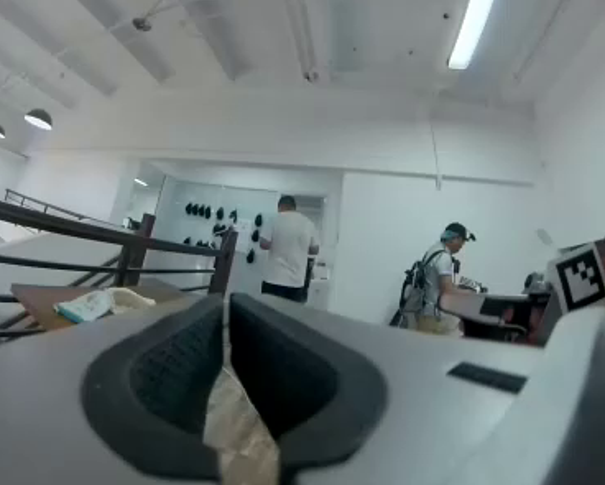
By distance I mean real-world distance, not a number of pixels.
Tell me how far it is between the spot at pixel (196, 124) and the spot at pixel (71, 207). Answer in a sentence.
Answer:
As the crow flies, the spot at pixel (196, 124) to the spot at pixel (71, 207) is 304.9 cm.
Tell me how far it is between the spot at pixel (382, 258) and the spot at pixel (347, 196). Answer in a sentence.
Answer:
As the crow flies, the spot at pixel (382, 258) to the spot at pixel (347, 196) is 75.0 cm.
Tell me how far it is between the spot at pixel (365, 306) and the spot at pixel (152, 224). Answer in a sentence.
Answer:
As the crow flies, the spot at pixel (365, 306) to the spot at pixel (152, 224) is 295.0 cm.
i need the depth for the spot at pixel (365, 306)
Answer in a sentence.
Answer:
From where the picture was taken, the spot at pixel (365, 306) is about 266.6 cm away.
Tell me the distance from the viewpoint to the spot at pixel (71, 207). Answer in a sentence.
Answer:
The camera sees the spot at pixel (71, 207) at a depth of 332.0 cm.
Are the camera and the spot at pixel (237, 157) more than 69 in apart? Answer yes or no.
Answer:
yes
